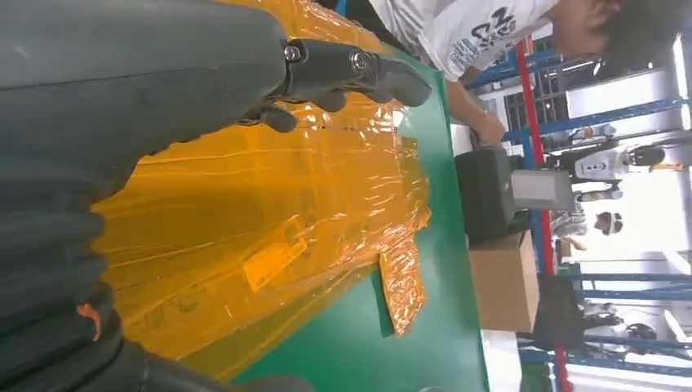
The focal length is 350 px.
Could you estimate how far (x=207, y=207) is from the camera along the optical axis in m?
0.26

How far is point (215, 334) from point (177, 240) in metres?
0.08

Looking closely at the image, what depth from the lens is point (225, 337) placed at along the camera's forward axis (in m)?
0.27

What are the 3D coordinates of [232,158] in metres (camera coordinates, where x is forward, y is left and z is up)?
(0.286, 0.098, 0.033)

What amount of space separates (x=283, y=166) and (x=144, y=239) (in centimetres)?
14.6

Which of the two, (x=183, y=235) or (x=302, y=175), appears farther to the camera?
(x=302, y=175)

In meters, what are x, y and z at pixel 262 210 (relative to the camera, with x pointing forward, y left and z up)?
(0.309, 0.079, -0.011)

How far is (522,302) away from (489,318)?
0.10 metres

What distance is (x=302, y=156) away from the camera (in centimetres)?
36.4

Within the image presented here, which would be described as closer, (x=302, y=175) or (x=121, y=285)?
(x=121, y=285)

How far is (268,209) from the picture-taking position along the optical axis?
0.32 metres

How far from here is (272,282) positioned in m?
0.31

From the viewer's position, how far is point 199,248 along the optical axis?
254 millimetres

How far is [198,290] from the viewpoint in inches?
9.83

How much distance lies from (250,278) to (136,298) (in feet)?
0.30

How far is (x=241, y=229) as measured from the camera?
0.942 ft

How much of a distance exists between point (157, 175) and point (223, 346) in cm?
13.6

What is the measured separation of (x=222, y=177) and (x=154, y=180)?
0.05 meters

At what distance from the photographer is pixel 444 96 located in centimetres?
86.1

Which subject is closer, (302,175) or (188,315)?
(188,315)

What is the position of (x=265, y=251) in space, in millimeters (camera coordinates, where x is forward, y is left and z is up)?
(308, 75, -47)
